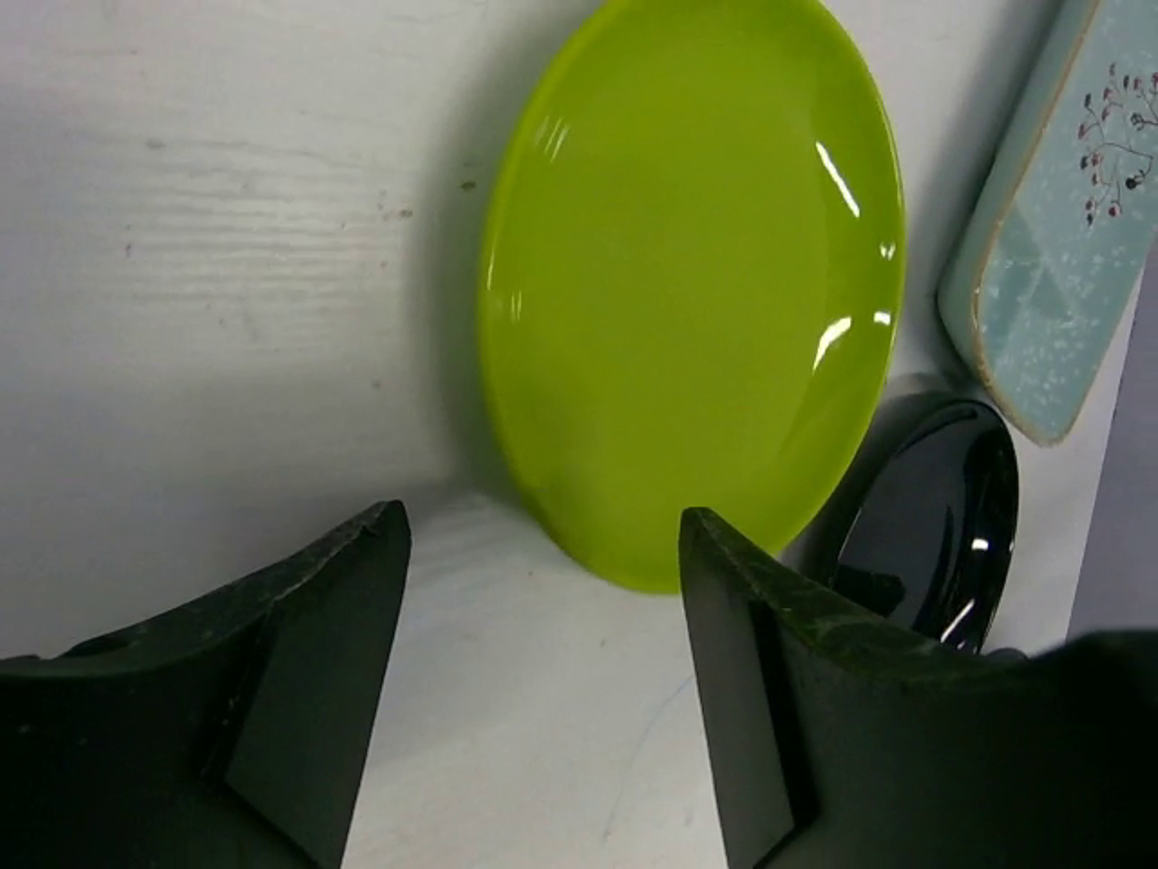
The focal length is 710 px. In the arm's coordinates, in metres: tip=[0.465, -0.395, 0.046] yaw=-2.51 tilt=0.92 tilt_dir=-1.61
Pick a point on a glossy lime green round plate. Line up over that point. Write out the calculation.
Glossy lime green round plate: pixel (697, 272)
Going straight down, the gripper lands at: (488, 500)
Gap right in the picture ≈ 0.060 m
Gap up in the picture ≈ 0.052 m
Picture right, in the arm's axes = (cos(yaw), sin(yaw)) = (cos(-2.51), sin(-2.51)) = (-0.807, -0.590)
Picture up, in the arm's axes = (-sin(yaw), cos(yaw)) = (0.590, -0.807)
Move = gap right × picture right + gap up × picture up = 0.060 × (-0.807, -0.590) + 0.052 × (0.590, -0.807) = (-0.018, -0.077) m
New position = tip + move = (0.465, -0.395) + (-0.018, -0.077) = (0.447, -0.472) m
Length of the move = √((-0.018)² + (-0.077)²) = 0.079 m
Lined up already (within 0.02 m)? 0.079 ≥ 0.02, so no
